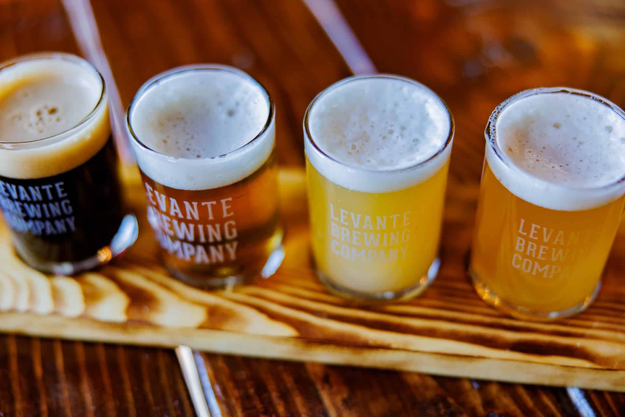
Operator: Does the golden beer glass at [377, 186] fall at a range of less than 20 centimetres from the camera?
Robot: No.
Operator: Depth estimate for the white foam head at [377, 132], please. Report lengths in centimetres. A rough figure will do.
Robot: 42
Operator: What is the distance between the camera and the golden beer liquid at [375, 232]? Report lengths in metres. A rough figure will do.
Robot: 0.41
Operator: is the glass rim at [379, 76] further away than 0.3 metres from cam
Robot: Yes.
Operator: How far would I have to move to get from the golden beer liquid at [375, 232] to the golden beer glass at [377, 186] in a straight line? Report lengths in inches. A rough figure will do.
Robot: 1
